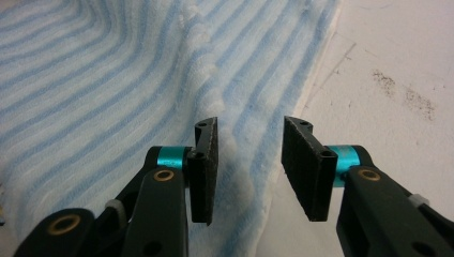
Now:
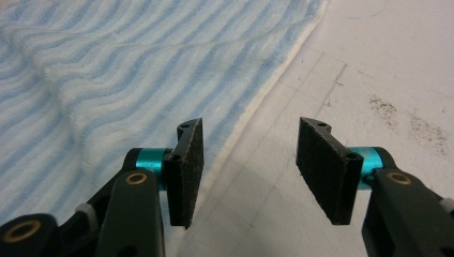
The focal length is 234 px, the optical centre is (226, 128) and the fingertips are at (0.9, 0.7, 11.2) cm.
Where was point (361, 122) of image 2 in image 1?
[364, 89]
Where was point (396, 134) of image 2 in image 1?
[393, 101]
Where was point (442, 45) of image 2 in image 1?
[440, 38]
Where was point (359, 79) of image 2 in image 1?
[365, 56]
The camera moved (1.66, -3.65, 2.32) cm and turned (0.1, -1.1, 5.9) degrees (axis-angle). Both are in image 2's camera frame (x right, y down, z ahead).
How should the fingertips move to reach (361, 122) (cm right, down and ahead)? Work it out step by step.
In image 1: (364, 89)
Lens distortion: small
With the camera's turn undone = (364, 89) rotated by (-0.1, 1.1, -5.9) degrees = (365, 75)
Shift in y = 75 - 122 = -47 px
Pixels from centre = 75 - 128 = -53 px
Depth = (focal length * move down - pixels from centre * move ahead) / shift = (234 * (-3.65) - (-53) * 2.32) / (-47) = (-854.1 - (-122.96)) / (-47) = -731.14 / (-47) = 15.6 cm
Right of the camera = (x - centre x) * depth / focal length = (361 - 226) * 15.6 / 234 = 9.0 cm
Down from the camera = (y - centre y) * depth / focal length = (122 - 128) * 15.6 / 234 = -0.4 cm
From the fingertips = (right, down, depth) - fingertips = (9.0, -0.4, 15.6) - (0.9, 0.7, 11.2) = (8.1, -1.1, 4.4) cm
If I closed now, would that point be between the fingertips? no
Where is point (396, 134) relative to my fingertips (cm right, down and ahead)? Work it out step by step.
In image 1: (393, 101)
Lens distortion: small
With the camera's turn undone = (393, 101) rotated by (-0.1, 1.1, -5.9) degrees = (396, 84)
Shift in y = 84 - 134 = -50 px
Pixels from centre = 84 - 128 = -44 px
Depth = (focal length * move down - pixels from centre * move ahead) / shift = (234 * (-3.65) - (-44) * 2.32) / (-50) = (-854.1 - (-102.08)) / (-50) = -752.02 / (-50) = 15.0 cm
Right of the camera = (x - centre x) * depth / focal length = (396 - 226) * 15.0 / 234 = 10.9 cm
Down from the camera = (y - centre y) * depth / focal length = (134 - 128) * 15.0 / 234 = 0.4 cm
From the fingertips = (right, down, depth) - fingertips = (10.9, 0.4, 15.0) - (0.9, 0.7, 11.2) = (10.0, -0.3, 3.8) cm
If I closed now, would that point be between the fingertips? no
